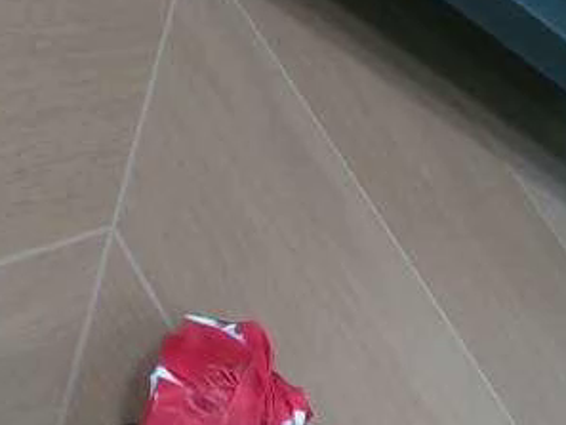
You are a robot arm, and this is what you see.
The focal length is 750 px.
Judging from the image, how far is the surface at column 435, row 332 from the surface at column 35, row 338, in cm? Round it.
That's roughly 19 cm.
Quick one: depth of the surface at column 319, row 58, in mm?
The camera is 402 mm from the surface at column 319, row 58.
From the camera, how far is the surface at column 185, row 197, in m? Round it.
Roughly 0.30 m from the viewpoint.
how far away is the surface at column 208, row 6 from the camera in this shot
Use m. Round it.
The depth is 0.37 m.
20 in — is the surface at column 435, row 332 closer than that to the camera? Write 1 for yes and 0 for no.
1
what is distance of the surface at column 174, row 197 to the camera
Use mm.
The camera is 294 mm from the surface at column 174, row 197.
